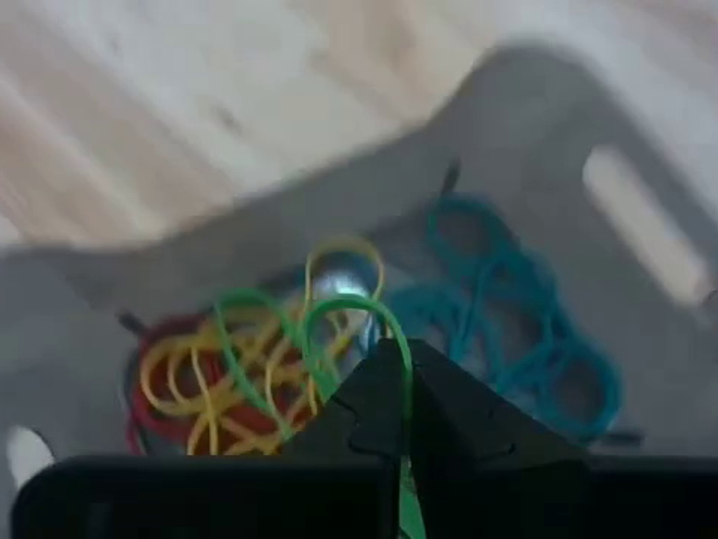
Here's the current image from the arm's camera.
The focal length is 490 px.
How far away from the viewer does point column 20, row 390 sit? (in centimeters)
Close to 20.0 cm.

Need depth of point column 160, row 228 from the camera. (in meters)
About 0.228 m.

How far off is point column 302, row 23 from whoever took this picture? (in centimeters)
The camera is 27.4 cm from point column 302, row 23.

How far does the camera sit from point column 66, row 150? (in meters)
Looks like 0.239 m.

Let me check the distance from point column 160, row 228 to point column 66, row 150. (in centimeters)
I'd say 6.6 cm.

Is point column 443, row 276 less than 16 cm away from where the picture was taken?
nope

